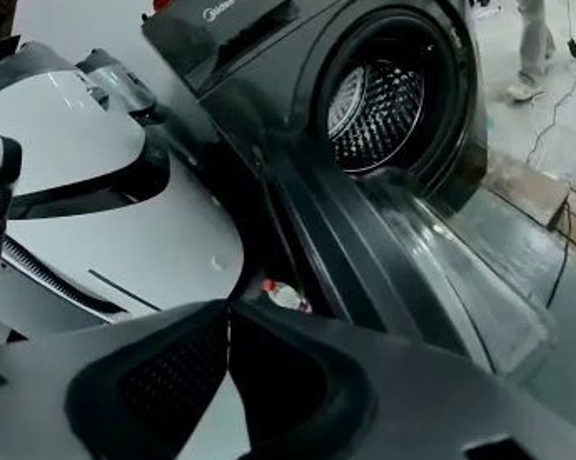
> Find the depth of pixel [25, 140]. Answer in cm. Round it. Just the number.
29
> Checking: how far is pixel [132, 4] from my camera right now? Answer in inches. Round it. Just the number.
37
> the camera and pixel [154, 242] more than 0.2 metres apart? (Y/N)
Y
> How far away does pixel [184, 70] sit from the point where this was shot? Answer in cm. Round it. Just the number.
28
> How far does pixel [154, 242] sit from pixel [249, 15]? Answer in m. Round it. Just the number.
0.49
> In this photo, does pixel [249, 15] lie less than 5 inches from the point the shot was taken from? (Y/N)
N
